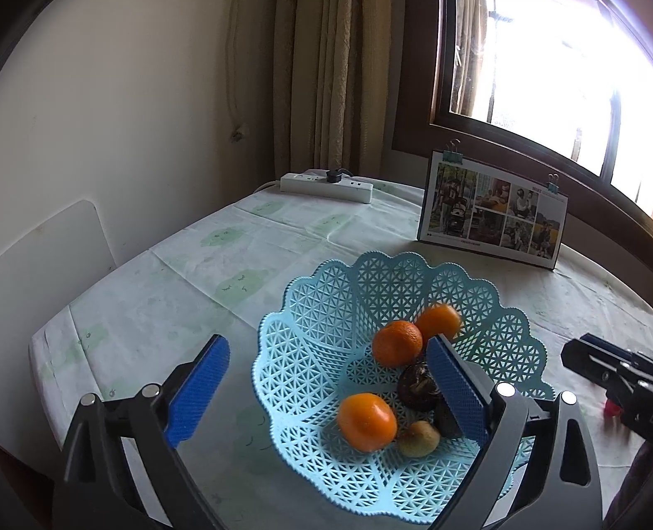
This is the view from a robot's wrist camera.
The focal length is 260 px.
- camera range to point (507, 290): 11.3 inches
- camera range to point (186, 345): 7.8 inches
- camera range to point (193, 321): 8.7 inches
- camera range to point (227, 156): 27.2 inches
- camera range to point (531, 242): 13.2 inches
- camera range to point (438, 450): 5.1 inches
